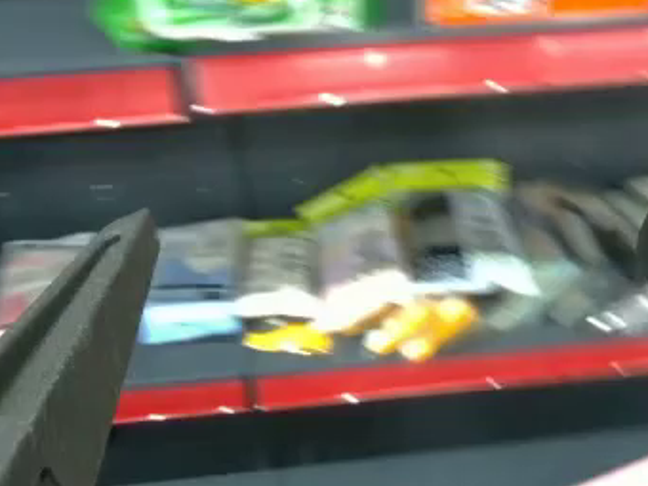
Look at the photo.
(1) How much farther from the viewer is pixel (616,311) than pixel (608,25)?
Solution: 0.284 m.
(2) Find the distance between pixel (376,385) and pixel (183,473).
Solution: 0.477 m.
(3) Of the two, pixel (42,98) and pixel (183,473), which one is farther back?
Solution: Pixel (183,473).
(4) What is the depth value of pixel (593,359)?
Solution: 0.716 m.
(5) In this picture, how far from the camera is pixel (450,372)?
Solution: 0.718 m.
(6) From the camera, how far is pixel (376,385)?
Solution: 0.727 m.
